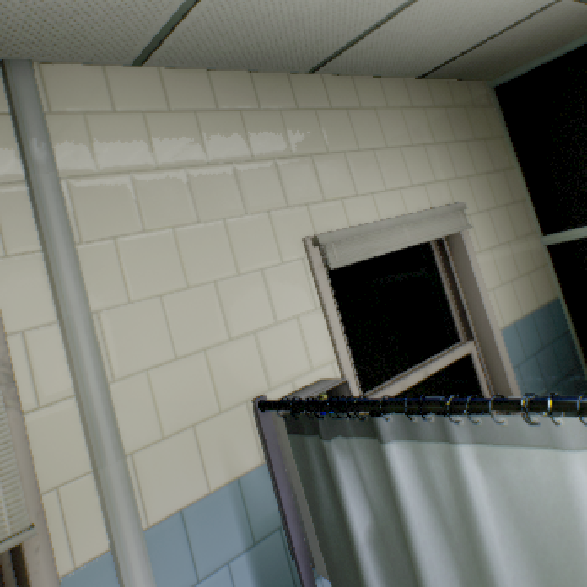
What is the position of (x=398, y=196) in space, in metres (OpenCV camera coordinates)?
(0.61, -0.58, 3.09)

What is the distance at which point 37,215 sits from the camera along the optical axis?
5.88 ft

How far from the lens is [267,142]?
2525 mm

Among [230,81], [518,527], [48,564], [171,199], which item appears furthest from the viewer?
[230,81]

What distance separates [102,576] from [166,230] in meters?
1.18

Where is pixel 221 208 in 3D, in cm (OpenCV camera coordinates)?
(-31, -38, 231)

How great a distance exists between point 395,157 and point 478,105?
1.19 metres

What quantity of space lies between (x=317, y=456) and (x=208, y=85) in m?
1.63

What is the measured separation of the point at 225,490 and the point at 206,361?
1.55 ft

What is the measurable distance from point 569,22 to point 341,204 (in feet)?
6.08

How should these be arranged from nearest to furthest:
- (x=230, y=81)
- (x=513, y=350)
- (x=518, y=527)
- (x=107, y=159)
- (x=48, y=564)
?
(x=518, y=527)
(x=48, y=564)
(x=107, y=159)
(x=230, y=81)
(x=513, y=350)

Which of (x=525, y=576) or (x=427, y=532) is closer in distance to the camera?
(x=525, y=576)

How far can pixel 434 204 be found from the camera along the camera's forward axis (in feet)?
10.8

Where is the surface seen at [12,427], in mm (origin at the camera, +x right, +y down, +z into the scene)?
(-859, 393, 1704)

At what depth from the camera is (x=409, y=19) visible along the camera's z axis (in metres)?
2.38

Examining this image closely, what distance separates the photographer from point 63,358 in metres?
1.84

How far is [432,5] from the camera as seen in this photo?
2303mm

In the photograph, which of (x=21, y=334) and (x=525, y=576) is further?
(x=21, y=334)

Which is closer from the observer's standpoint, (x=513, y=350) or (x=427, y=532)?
(x=427, y=532)

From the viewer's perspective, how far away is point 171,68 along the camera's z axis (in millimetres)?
2238

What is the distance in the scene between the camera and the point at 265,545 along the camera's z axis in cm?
224

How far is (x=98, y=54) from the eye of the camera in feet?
6.29

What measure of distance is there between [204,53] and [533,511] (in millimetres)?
1942
